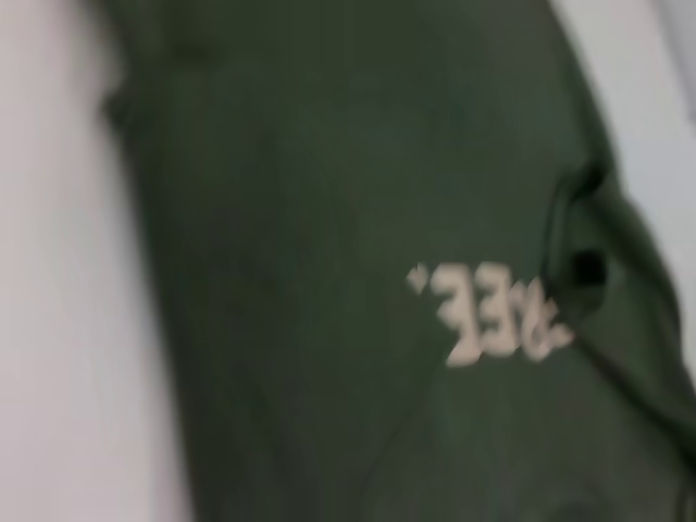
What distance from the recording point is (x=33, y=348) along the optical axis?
215 millimetres

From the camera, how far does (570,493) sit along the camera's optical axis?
392 mm

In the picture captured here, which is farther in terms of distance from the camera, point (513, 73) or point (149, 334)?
point (513, 73)

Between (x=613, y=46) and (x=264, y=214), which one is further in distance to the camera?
(x=613, y=46)

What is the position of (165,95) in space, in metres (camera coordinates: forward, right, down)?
(0.277, -0.072, -0.071)

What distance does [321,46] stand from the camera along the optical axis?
36.5cm

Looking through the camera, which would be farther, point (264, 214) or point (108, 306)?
point (264, 214)

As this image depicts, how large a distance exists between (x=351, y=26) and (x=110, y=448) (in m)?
0.278

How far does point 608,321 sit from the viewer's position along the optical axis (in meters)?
0.470

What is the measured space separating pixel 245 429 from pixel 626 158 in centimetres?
56.6

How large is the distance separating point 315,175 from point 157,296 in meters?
0.108

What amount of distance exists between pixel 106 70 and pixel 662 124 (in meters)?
0.740

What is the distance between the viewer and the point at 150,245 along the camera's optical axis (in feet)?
0.839

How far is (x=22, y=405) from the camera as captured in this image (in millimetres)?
207

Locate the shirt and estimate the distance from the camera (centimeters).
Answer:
[327,218], 31.8 centimeters

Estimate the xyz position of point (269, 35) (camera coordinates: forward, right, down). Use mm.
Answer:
(336, -36, -116)

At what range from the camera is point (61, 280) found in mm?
229

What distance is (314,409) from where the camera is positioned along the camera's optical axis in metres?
0.277
